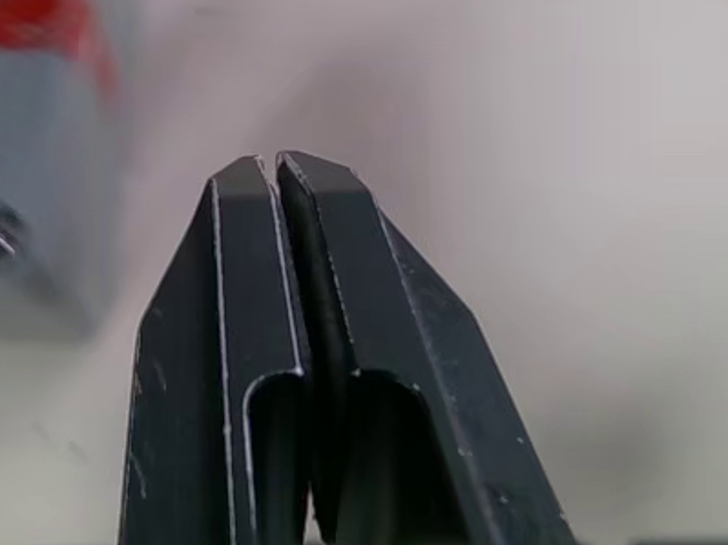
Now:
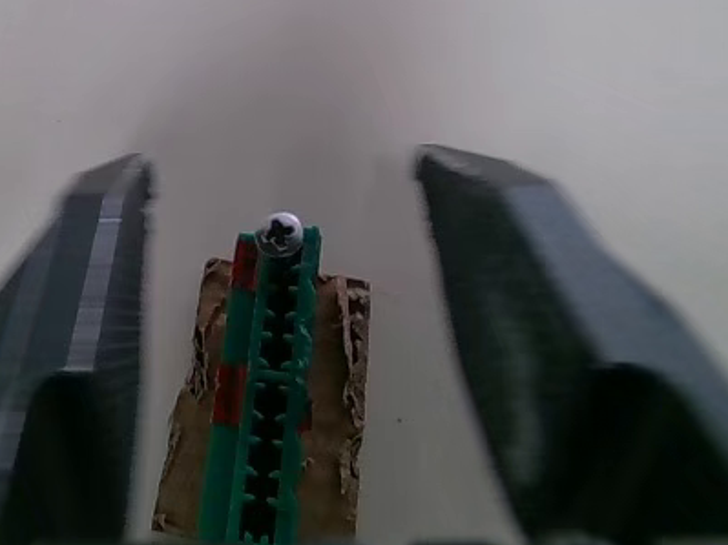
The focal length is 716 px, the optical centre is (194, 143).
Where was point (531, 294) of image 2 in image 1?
on the gripper
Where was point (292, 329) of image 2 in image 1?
moved
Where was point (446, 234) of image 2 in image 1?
on the gripper
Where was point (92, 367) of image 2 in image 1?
on the gripper
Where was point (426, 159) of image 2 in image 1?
on the gripper
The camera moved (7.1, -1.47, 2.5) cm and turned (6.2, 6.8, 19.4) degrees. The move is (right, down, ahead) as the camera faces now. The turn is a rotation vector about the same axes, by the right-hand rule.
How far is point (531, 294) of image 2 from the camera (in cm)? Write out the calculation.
Match in image 1: it moves with the camera, so can't triangulate
Estimated depth: about 6.8 cm
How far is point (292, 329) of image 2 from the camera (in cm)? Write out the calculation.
Match in image 1: it moved, so can't triangulate
Estimated depth: about 9.4 cm
